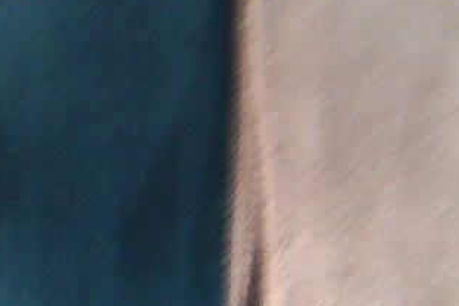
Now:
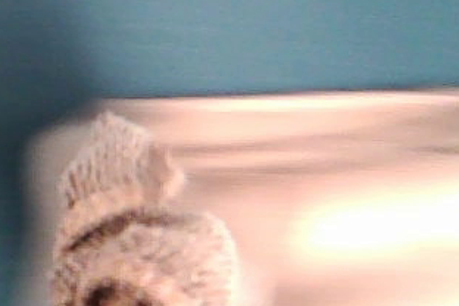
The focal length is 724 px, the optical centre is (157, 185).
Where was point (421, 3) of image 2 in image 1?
out of view
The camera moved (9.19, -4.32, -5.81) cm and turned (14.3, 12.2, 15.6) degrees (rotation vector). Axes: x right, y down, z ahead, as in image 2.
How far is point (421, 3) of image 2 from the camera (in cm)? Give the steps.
Same point in image 1: out of view, so can't triangulate
Estimated depth ≈ 29.3 cm
